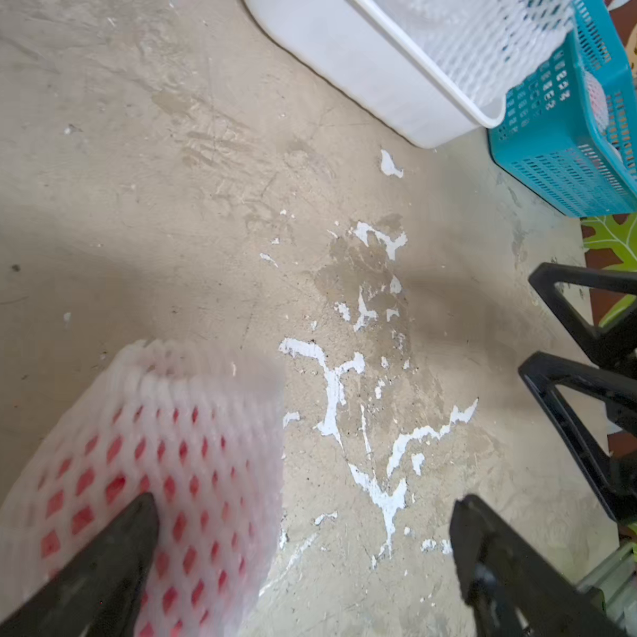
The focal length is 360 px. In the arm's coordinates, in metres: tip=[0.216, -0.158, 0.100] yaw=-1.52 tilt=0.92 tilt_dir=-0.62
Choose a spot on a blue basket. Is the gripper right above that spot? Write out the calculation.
Blue basket: pixel (548, 144)
Spot straight below the gripper: (181, 464)
Error right in the image ≈ 0.352 m
Error up in the image ≈ 0.274 m
Image right, in the arm's axes = (cos(yaw), sin(yaw)) = (cos(-1.52), sin(-1.52)) = (0.051, -0.999)
Image up, in the arm's axes = (-sin(yaw), cos(yaw)) = (0.999, 0.051)
Move = error right * image right + error up * image up = 0.352 * (0.051, -0.999) + 0.274 * (0.999, 0.051) = (0.292, -0.338) m
New position = tip + move = (0.216, -0.158) + (0.292, -0.338) = (0.508, -0.496) m
Length of the move = sqrt(0.292^2 + (-0.338)^2) = 0.447 m
Lined up (within 0.02 m)? 0.447 >= 0.02, so no
